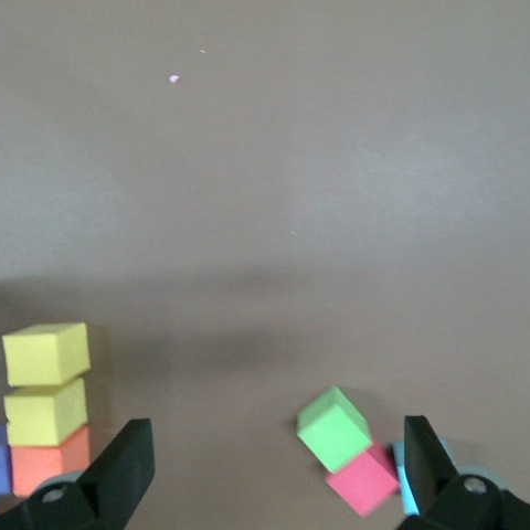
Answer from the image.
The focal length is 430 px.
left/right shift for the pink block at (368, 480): right by 82 millimeters
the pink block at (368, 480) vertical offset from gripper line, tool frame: down by 220 millimeters
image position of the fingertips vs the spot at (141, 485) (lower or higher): higher
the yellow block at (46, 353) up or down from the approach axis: down
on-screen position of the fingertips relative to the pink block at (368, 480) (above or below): above
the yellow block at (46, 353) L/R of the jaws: left
